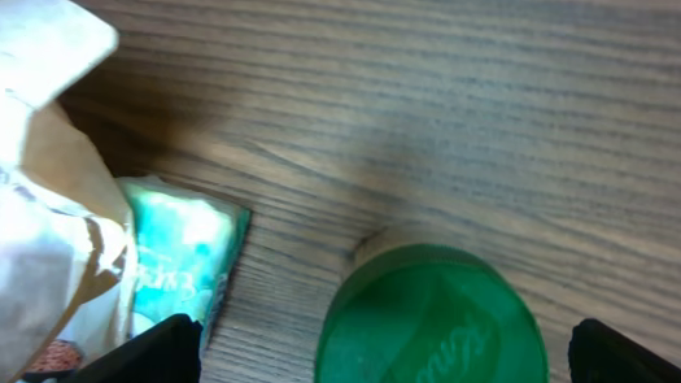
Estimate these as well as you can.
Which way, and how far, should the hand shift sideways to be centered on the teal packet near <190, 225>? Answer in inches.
The horizontal offset in the image from the tool tip to the teal packet near <190, 225> is 3.3 in left.
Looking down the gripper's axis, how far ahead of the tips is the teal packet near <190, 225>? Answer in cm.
The forward distance from the fingertips along the gripper's axis to the teal packet near <190, 225> is 7.3 cm.
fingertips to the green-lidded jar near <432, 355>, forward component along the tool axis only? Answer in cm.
The approach depth from the fingertips to the green-lidded jar near <432, 355> is about 0.9 cm.
